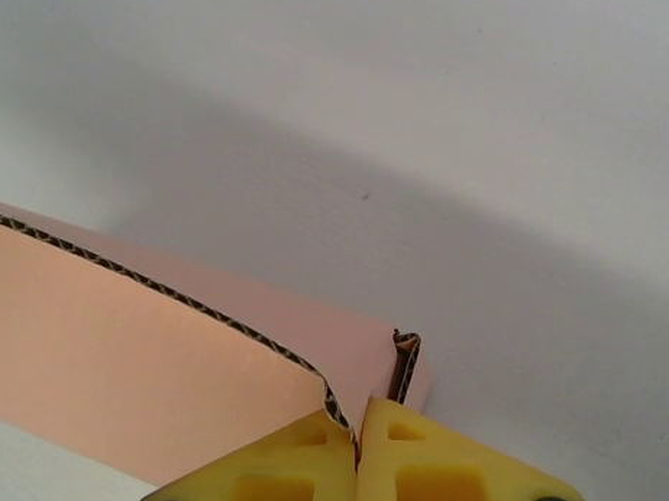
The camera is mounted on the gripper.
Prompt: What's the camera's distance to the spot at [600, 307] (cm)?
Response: Approximately 20.5 cm.

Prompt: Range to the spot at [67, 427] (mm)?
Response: Approximately 209 mm.

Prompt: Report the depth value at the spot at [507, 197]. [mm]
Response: Approximately 224 mm.

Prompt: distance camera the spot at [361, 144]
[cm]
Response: Approximately 24.0 cm.

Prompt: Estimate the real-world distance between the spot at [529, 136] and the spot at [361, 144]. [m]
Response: Approximately 0.070 m.

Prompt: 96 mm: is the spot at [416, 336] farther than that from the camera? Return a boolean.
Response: True

